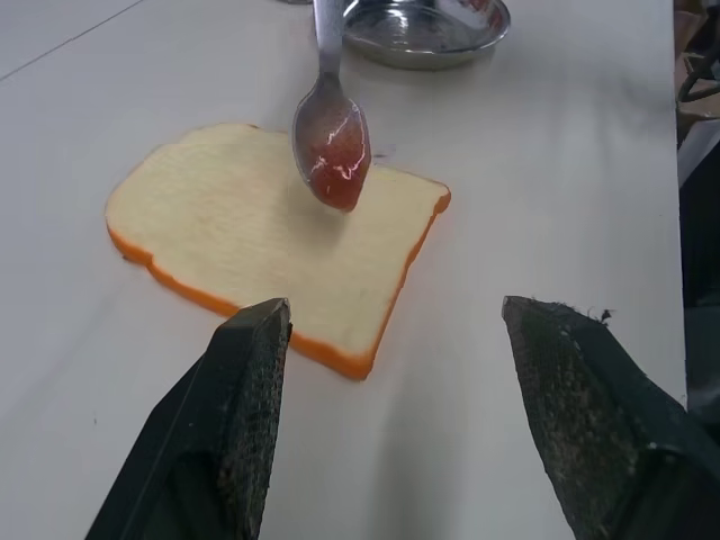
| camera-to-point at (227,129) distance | 9.1 inches. |
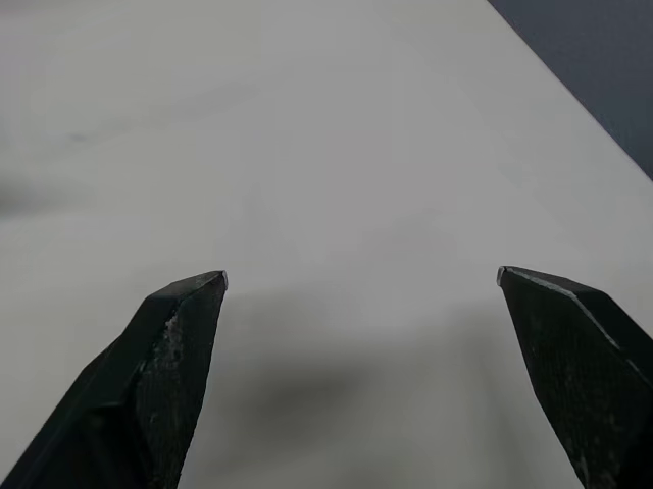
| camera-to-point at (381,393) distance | 4.2 inches. |
